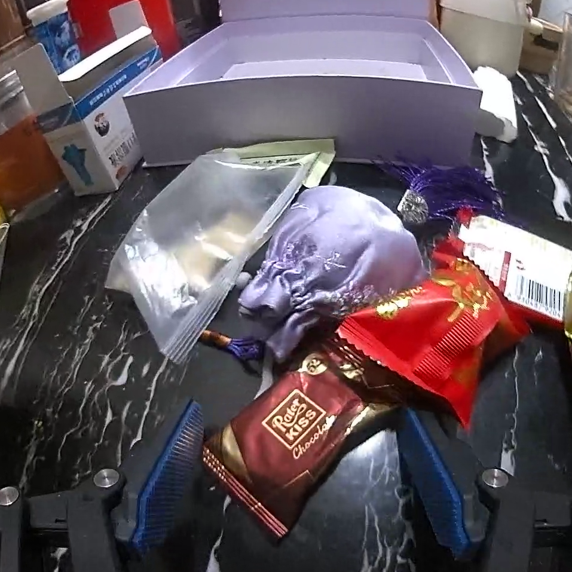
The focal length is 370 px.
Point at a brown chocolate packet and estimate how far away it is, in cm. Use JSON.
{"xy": [280, 446], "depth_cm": 11.2}
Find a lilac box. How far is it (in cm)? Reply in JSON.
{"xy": [326, 44], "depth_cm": 32.5}
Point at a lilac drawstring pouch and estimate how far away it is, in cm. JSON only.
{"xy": [339, 251], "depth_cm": 12.8}
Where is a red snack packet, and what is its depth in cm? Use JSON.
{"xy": [436, 332], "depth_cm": 10.8}
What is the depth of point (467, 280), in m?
0.12
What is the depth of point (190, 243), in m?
0.14
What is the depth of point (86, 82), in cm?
16.8
